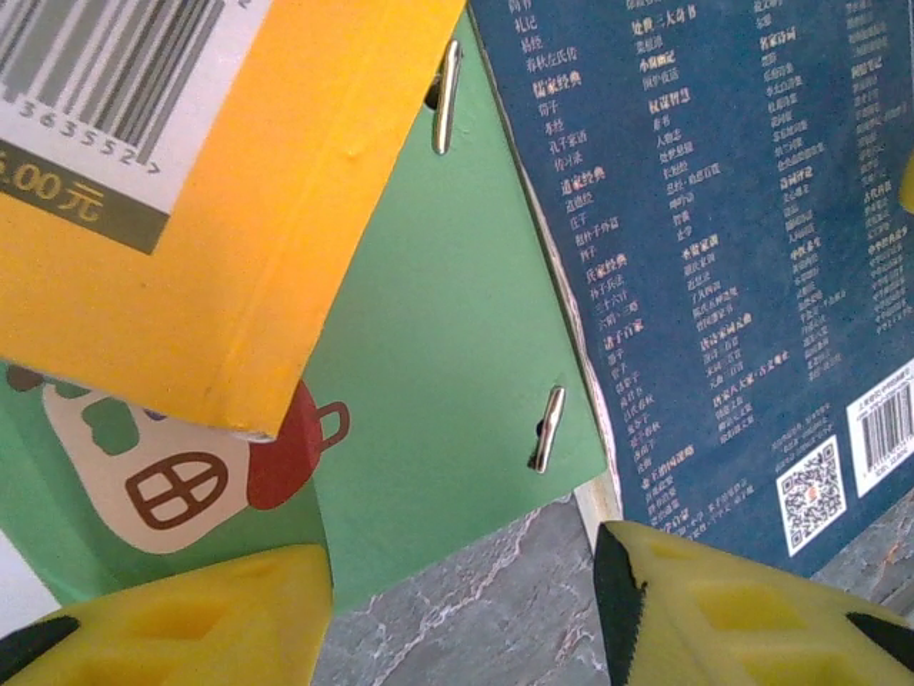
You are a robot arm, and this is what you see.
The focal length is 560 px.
To center the yellow book at column 214, row 215 on the tool axis, the gripper moves one inch to the left and two inches up.
You point straight at the green book at column 443, row 372 after moving zero inches to the left and one inch up.
